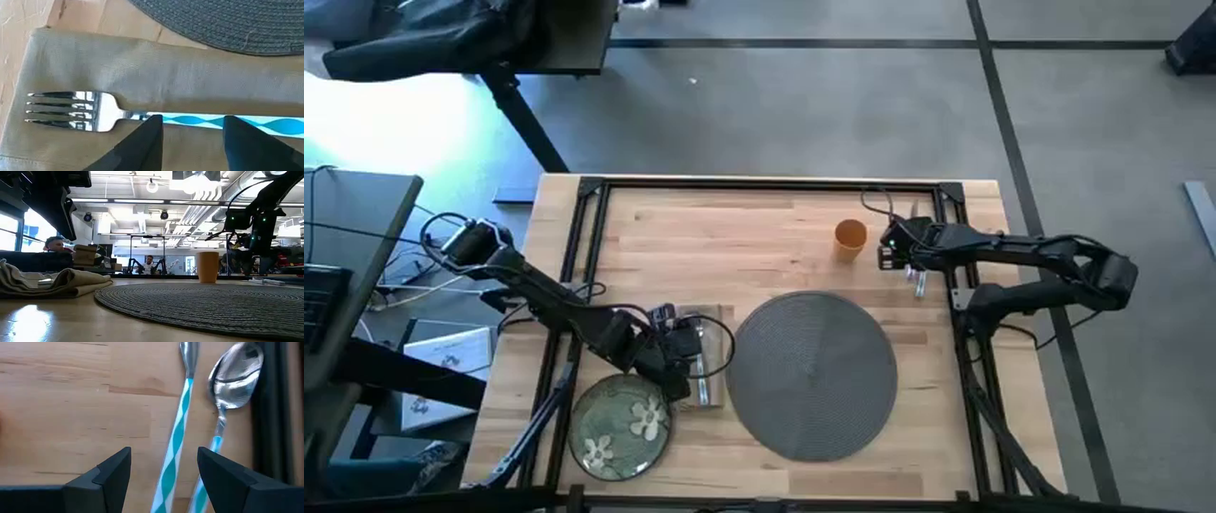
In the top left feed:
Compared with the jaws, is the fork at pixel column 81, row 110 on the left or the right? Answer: Left
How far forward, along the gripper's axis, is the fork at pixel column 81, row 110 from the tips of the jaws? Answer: 81 millimeters
